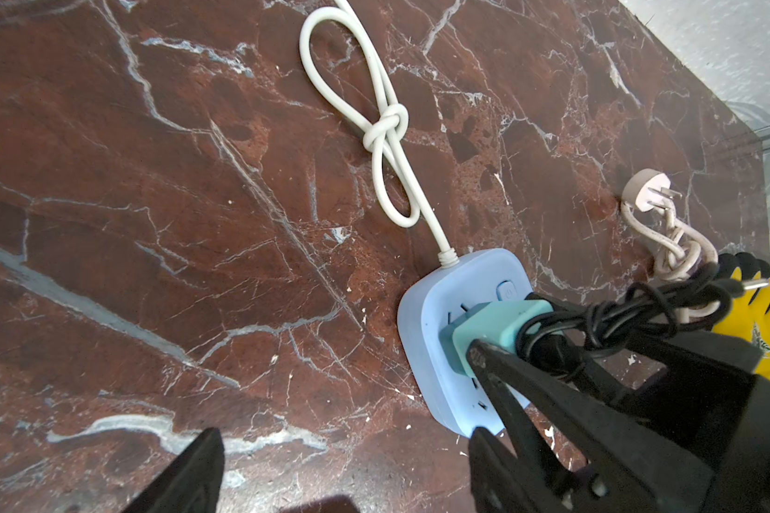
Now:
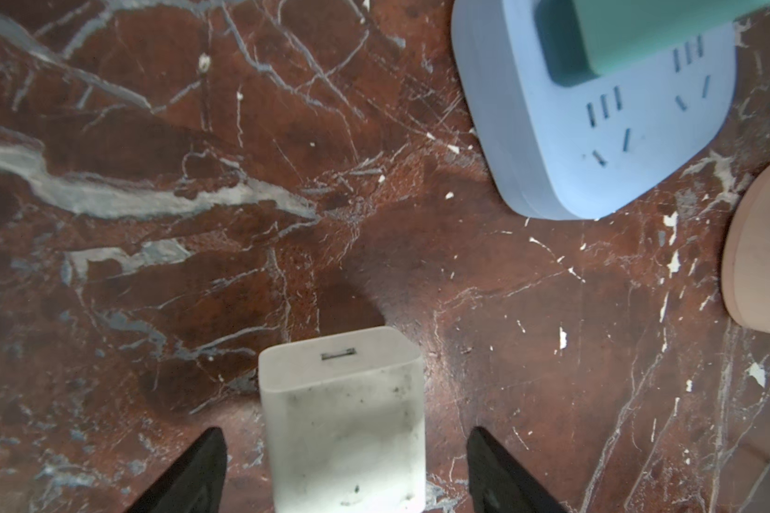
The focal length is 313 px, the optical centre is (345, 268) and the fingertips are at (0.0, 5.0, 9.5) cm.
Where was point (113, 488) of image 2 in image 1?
out of view
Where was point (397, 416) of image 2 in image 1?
out of view
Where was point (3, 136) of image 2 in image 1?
[154, 411]
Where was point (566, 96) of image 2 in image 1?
[458, 377]
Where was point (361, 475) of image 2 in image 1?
out of view
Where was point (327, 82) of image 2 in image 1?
[340, 364]
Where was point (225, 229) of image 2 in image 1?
[269, 461]
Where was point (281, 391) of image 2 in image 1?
out of view
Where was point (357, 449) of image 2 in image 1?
out of view
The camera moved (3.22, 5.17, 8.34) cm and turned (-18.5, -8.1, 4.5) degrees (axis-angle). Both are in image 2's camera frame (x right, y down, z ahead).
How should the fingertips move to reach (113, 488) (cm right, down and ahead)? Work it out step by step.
Same point in image 1: out of view, so can't triangulate
Depth by eye ≈ 11.1 cm
Right of the camera ≈ -8.2 cm
Down from the camera ≈ 7.3 cm
From the fingertips = (right, down, depth) - fingertips = (-8.2, 7.3, 11.1) - (0.0, 5.0, 9.5) = (-8.2, 2.3, 1.6) cm
If I closed now, would that point be between the fingertips? no
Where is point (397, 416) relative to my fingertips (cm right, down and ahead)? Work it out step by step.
Same point in image 1: out of view, so can't triangulate
Depth by eye ≈ 10.3 cm
Right of the camera ≈ 1.7 cm
Down from the camera ≈ 4.6 cm
From the fingertips = (right, down, depth) - fingertips = (1.7, 4.6, 10.3) - (0.0, 5.0, 9.5) = (1.7, -0.4, 0.8) cm
If I closed now, would that point be between the fingertips? maybe
